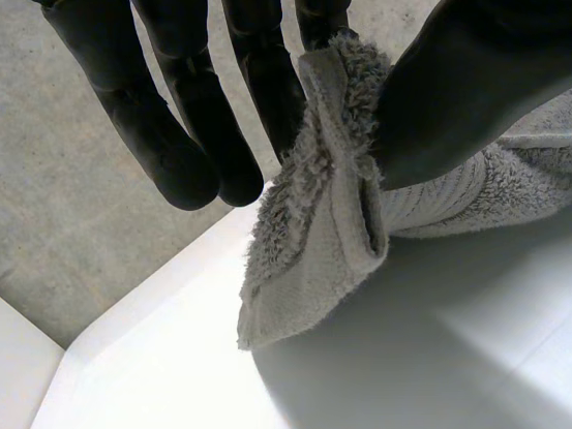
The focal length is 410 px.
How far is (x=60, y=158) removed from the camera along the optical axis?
1.930ft

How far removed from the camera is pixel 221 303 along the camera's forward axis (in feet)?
1.32

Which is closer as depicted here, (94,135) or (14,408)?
(14,408)

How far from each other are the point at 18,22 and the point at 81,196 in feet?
0.79

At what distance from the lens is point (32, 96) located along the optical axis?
563 mm

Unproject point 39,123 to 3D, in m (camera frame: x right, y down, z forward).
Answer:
(-0.341, -0.126, 0.573)

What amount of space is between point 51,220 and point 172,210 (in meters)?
0.17

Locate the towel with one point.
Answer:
(315, 256)

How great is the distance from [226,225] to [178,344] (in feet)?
0.84

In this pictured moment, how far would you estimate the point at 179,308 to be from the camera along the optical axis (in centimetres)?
46.1

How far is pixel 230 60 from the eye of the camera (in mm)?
622

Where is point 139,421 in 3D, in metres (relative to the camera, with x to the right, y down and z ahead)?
(-0.114, 0.161, 0.321)

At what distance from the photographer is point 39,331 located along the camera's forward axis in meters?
0.61

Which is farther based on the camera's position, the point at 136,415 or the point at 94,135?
the point at 94,135

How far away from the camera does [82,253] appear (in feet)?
2.04

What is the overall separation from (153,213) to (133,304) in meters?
0.14

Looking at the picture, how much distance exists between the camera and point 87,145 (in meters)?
0.59

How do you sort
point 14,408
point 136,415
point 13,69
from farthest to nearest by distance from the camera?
1. point 13,69
2. point 14,408
3. point 136,415
